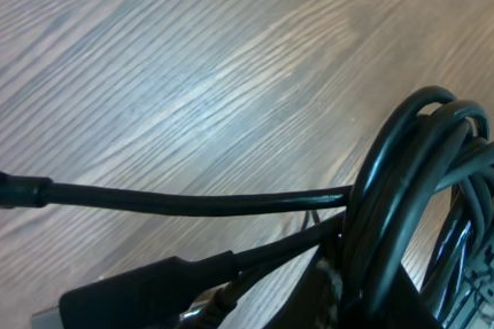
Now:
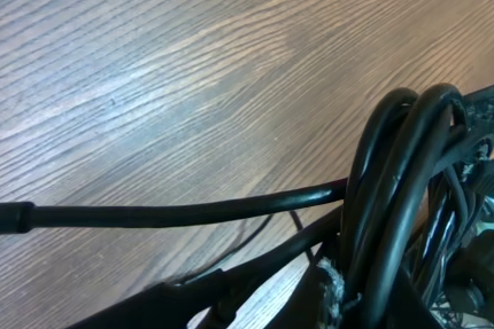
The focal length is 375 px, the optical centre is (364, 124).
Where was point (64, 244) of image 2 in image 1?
[185, 233]
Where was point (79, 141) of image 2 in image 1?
[183, 141]
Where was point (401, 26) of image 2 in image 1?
out of view
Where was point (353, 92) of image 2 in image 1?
[420, 65]
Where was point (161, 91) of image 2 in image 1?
[244, 87]
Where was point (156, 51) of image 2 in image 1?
[235, 50]
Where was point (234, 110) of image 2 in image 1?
[311, 97]
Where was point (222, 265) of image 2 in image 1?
hidden
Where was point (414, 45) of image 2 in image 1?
[475, 9]
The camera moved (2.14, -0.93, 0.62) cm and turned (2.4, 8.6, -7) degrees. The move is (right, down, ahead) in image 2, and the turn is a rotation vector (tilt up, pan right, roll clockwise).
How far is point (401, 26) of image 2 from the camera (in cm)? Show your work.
In image 1: out of view, so can't triangulate
Estimated depth: about 54.8 cm
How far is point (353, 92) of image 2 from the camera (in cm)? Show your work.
In image 1: (420, 65)
Lens distortion: small
With the camera's turn undone = (420, 65) rotated by (-2.4, -8.6, 7) degrees = (369, 85)
Parallax in x = 369 - 353 = 16 px
Pixels from centre = 369 - 364 = 5 px
Depth = (focal length * move right - pixels from centre * move ahead) / parallax = (375 * 2.14 - 5 * 0.62) / 16 = (802.5 - 3.1) / 16 = 799.4 / 16 = 50.0 cm
